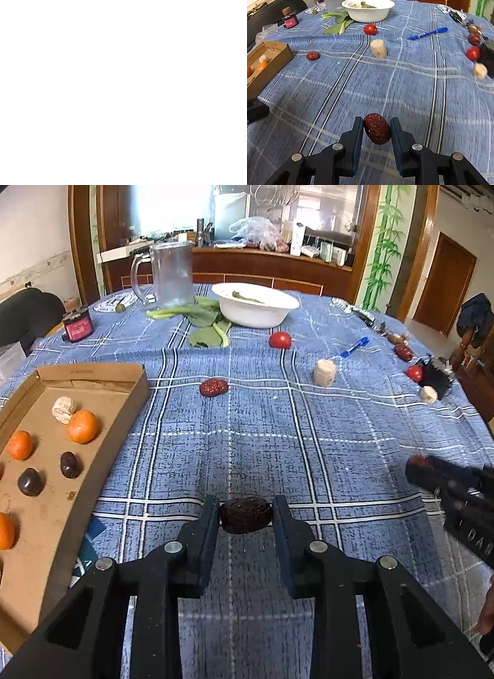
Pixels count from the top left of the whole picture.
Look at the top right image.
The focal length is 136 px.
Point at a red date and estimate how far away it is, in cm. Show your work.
Position in the image: (377, 128)
Edges: (367, 135), (387, 121)
Apparent size = √((387 - 367)² + (135 - 121)²) = 24 px
Real size ≈ 2.1 cm
Distance from the camera = focal length × real size / apparent size = 136 × 2.1 / 24 = 11.9 cm
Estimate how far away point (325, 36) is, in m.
0.30
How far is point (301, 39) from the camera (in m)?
0.32
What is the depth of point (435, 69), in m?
0.21
